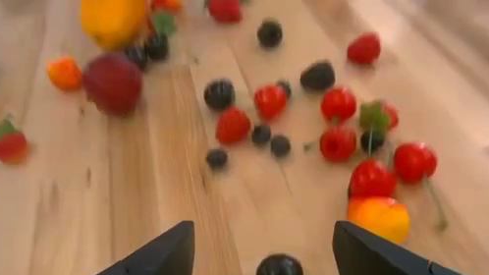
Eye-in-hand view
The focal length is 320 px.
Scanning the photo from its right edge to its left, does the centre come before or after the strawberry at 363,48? after
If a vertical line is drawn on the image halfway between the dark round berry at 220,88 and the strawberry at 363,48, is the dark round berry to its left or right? left
